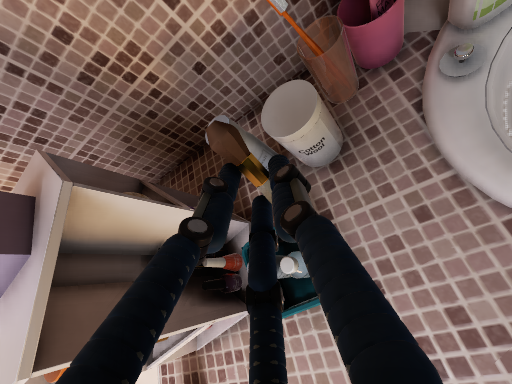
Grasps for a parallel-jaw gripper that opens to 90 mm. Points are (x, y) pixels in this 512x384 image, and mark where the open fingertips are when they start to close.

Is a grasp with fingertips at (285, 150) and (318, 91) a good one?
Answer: Yes

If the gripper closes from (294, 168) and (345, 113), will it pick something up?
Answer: No

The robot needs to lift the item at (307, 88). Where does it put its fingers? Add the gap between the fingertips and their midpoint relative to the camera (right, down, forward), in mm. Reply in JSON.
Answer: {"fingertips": [[273, 142], [323, 95]], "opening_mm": 90, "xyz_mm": [57, -99, 318]}

